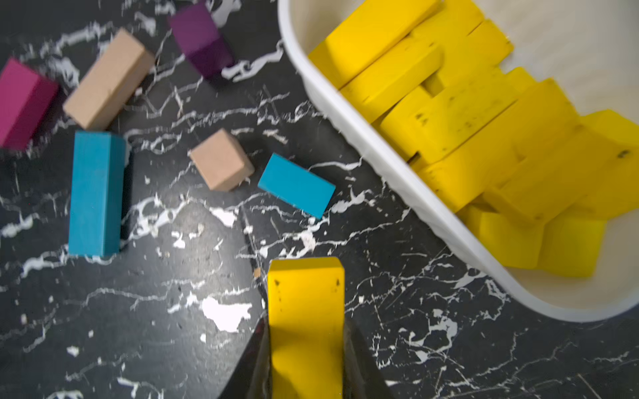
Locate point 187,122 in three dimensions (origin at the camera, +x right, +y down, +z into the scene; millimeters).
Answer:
(-101, -62, 185)

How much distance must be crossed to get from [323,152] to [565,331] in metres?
0.231

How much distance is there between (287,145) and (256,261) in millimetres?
91

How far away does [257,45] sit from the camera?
0.185 metres

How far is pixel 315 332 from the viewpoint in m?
0.075

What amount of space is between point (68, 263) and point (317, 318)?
9.17 inches

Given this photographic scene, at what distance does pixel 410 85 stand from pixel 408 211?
86 mm

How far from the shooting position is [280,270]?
0.243ft

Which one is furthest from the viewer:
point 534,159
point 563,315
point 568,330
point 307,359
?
point 568,330

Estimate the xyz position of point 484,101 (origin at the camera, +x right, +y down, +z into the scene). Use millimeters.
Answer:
(110, -59, 140)

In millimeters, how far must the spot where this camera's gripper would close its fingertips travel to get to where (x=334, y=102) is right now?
101

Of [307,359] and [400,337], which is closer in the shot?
[307,359]

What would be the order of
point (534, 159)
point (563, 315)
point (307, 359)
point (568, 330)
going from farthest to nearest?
point (568, 330)
point (534, 159)
point (563, 315)
point (307, 359)

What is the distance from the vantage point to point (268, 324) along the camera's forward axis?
8.6 centimetres

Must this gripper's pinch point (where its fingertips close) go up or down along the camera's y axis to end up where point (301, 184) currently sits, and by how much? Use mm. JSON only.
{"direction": "up", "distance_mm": 62}

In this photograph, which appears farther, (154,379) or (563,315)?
(154,379)

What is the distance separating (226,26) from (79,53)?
0.126m

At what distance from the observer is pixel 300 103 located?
183 mm

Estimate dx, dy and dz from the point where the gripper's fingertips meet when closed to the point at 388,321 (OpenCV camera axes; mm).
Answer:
(62, 38, 83)

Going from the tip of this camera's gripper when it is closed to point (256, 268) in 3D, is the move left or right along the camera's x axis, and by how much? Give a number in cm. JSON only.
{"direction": "left", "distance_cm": 4.4}

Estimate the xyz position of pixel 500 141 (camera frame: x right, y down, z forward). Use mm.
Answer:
(117, -35, 138)

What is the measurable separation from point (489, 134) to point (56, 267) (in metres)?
0.339

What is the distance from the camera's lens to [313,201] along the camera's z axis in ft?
0.513

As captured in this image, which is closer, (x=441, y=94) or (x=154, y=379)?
(x=441, y=94)

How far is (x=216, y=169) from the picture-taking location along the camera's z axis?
154 millimetres

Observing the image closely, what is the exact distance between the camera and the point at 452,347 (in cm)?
17.7

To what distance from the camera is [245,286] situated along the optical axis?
182 millimetres
